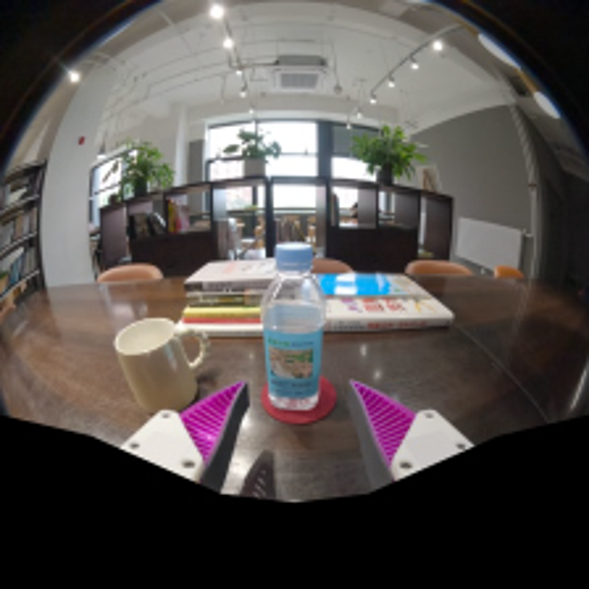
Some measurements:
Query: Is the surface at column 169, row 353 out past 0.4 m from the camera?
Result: no
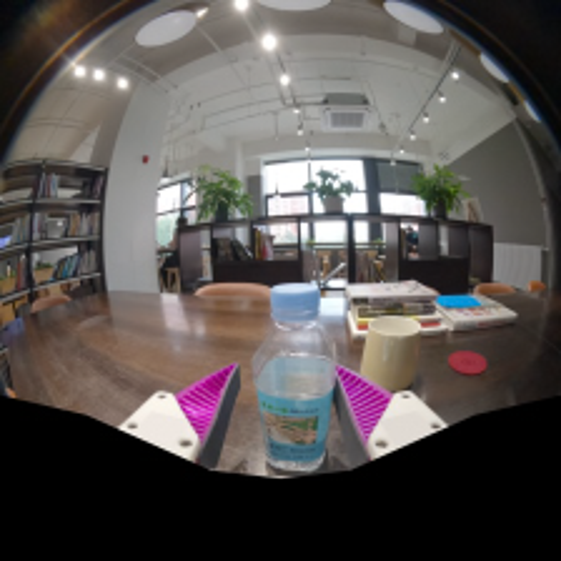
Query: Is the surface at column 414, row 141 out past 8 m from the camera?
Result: no
